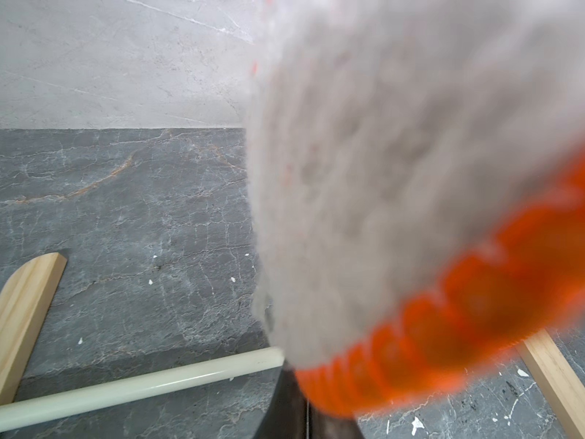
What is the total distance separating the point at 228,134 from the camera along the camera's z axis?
36.1 centimetres

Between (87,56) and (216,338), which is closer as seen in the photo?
(216,338)

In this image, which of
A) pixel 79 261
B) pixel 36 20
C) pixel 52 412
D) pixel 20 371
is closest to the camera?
pixel 52 412

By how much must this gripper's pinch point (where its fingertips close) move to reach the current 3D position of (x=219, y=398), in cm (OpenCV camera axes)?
(-6.0, 7.6, 9.2)

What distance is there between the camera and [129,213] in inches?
10.85

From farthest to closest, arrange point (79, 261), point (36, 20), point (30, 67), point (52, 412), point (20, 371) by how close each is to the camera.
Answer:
point (30, 67)
point (36, 20)
point (79, 261)
point (20, 371)
point (52, 412)

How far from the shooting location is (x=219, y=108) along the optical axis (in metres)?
0.370

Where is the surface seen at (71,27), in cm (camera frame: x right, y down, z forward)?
(-24.6, -20.1, 28.4)

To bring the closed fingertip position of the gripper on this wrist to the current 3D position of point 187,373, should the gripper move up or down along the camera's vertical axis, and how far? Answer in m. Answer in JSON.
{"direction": "down", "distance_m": 0.053}

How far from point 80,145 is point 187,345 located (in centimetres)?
28.6

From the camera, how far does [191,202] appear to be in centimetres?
28.8

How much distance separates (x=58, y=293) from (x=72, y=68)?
0.256 meters

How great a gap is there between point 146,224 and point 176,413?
0.545 feet

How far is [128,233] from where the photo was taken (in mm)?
261

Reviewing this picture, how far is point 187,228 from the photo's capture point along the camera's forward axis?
0.879 feet

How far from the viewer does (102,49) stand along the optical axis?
0.302 meters

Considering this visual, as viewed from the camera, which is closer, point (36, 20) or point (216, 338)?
point (216, 338)

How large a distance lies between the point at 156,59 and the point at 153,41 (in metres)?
0.020

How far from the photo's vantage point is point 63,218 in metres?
0.268

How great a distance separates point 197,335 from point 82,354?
0.272 feet

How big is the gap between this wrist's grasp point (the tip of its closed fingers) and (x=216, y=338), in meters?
0.141

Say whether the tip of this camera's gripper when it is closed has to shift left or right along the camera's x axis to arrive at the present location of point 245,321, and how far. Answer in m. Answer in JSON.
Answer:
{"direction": "left", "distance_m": 0.047}

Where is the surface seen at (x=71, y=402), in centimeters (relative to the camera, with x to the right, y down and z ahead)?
(-13.8, 10.7, 16.9)

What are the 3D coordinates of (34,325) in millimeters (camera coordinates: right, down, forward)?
(-197, 76, 206)

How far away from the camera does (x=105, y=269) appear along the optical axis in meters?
0.240

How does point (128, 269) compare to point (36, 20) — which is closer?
point (128, 269)

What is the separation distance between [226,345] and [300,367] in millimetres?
158
